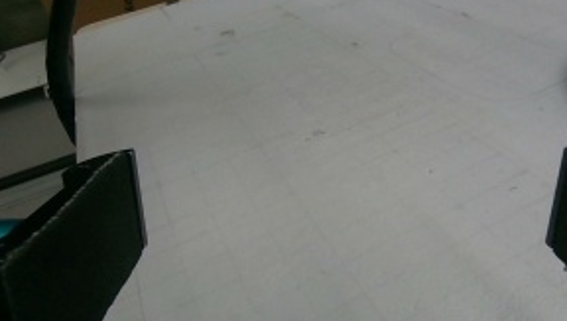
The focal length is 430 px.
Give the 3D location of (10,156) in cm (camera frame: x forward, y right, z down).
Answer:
(158.6, -99.2, -1.5)

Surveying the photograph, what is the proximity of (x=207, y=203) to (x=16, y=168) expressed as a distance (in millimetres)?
1531

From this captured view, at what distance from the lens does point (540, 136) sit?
0.834ft

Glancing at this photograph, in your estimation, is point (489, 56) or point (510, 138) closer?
point (510, 138)

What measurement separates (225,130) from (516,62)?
0.235 meters

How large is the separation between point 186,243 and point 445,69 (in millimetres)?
239

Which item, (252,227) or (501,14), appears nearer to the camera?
(252,227)

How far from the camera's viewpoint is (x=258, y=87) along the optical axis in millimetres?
367

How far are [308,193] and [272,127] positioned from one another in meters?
0.081

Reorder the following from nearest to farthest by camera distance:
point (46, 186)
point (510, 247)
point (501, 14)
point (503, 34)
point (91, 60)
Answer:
1. point (510, 247)
2. point (503, 34)
3. point (501, 14)
4. point (91, 60)
5. point (46, 186)

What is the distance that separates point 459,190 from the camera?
233 mm

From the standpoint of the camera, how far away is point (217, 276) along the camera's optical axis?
21.7cm

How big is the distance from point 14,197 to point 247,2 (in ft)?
3.949

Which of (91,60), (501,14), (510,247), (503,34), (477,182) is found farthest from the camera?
(91,60)

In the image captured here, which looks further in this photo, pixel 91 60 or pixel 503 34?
pixel 91 60

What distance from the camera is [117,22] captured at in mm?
584

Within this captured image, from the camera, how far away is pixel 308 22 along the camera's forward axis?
467mm

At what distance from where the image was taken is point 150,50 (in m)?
0.480

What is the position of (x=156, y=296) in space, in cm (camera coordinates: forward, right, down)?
(21.5, -6.2, 6.7)

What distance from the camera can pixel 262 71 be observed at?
391 mm

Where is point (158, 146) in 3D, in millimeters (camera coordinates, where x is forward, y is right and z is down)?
(322, -93, -10)

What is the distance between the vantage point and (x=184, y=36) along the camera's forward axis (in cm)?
49.5

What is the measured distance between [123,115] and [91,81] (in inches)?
3.88
